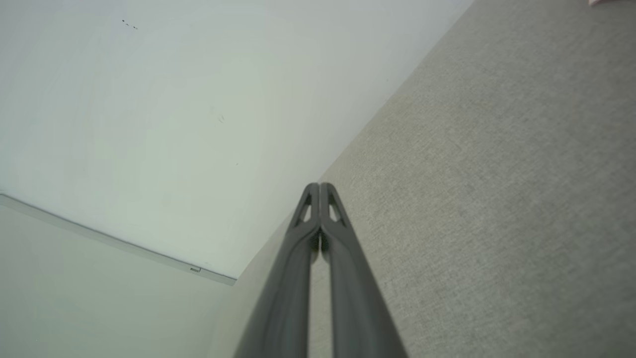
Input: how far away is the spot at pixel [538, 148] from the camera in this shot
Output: around 15.6cm
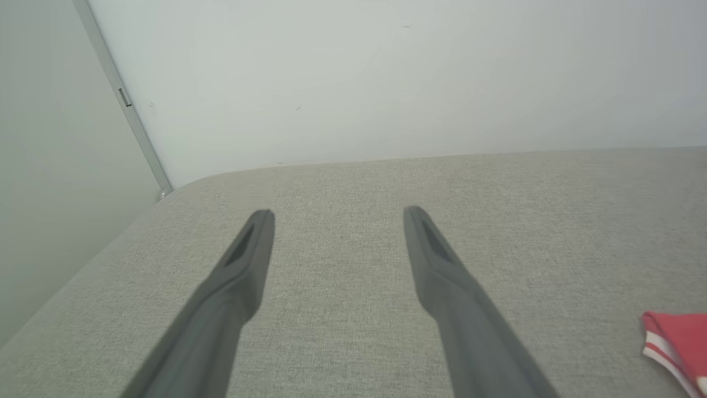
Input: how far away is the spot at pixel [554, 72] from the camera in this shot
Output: around 52.8cm
